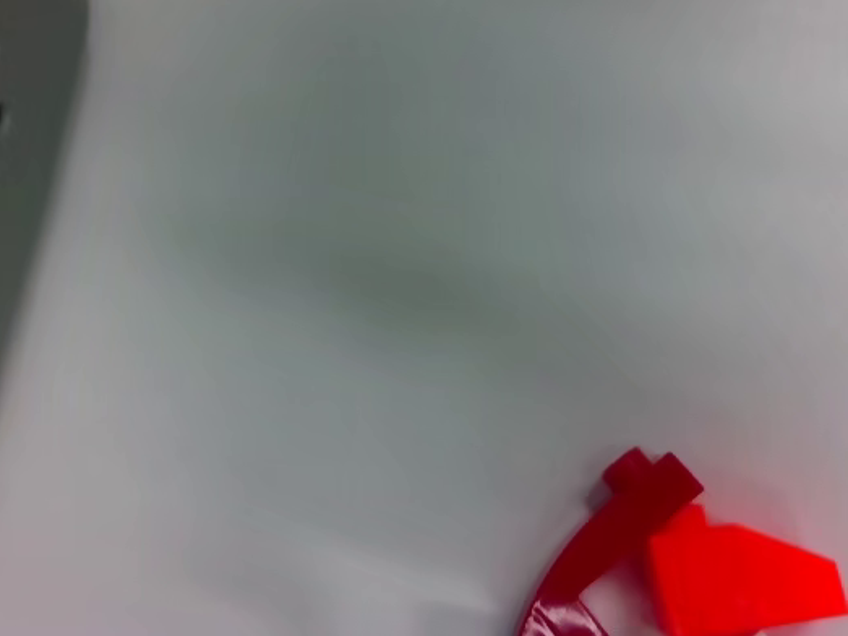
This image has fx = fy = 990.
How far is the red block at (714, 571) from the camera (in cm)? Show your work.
Real size ≈ 2.8 cm
Edge pixels: (654, 583), (810, 553)
Size in the image = √((810 − 654)² + (583 − 553)²) = 159 px
Depth = focal length × real size ÷ size in the image = 990 × 2.8 ÷ 159 = 17.4 cm
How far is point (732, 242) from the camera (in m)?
0.205
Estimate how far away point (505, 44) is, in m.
0.223
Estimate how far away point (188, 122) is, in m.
0.232
